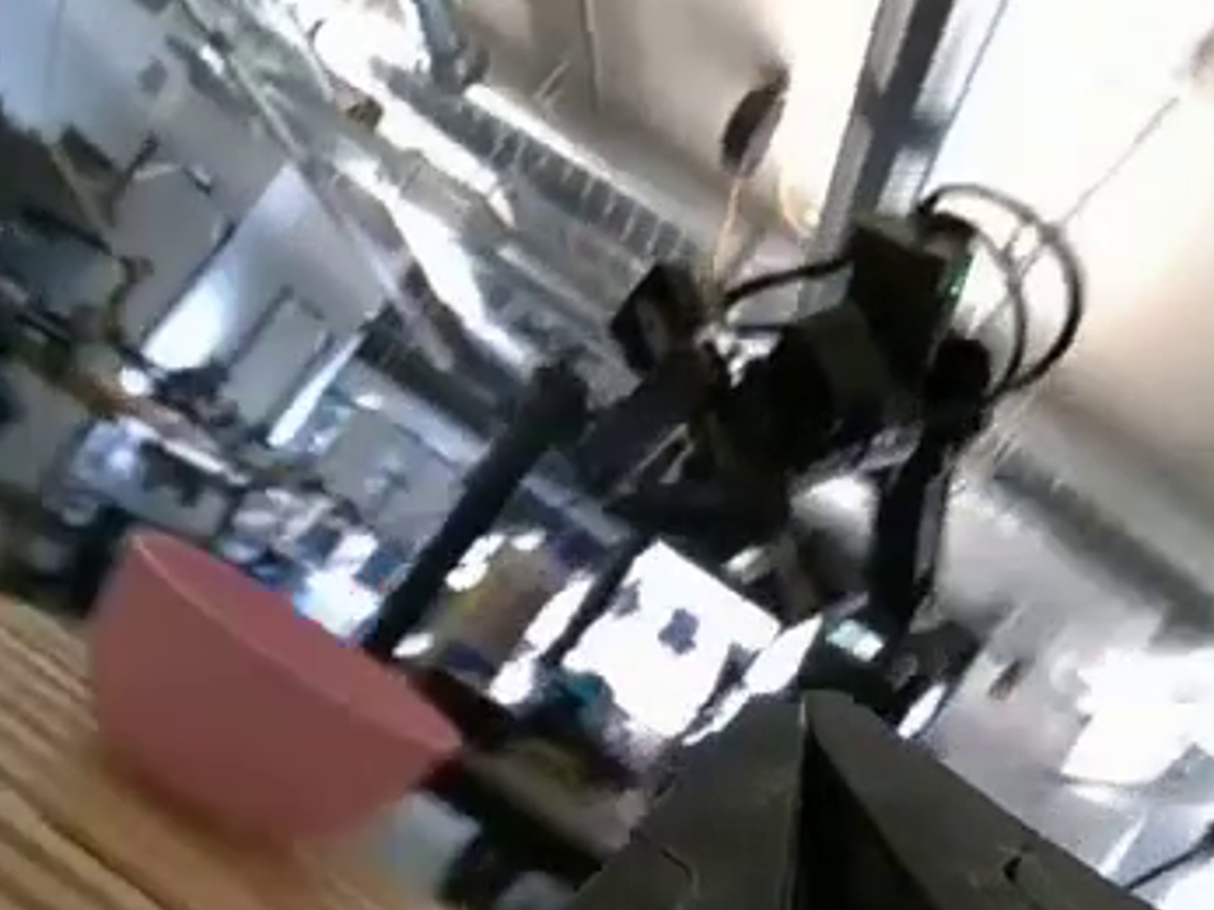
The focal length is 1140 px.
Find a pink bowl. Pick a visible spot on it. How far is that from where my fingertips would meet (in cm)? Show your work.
Where the fingertips would meet: at (799, 759), depth ≈ 11.0 cm
Pink bowl: at (260, 719), depth ≈ 39.1 cm
Forward = object depth - fingertip depth = 39.1 - 11.0 = 28.1 cm
Right of the fingertips ≈ -16.0 cm
Down from the fingertips ≈ 3.6 cm
Distance = sqrt(forward^2 + right^2 + down^2) = sqrt(28.1^2 + (-16.0)^2 + 3.6^2) = 32.5 cm
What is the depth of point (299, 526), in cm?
459.3
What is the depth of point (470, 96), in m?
4.395
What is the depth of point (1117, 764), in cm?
451.2
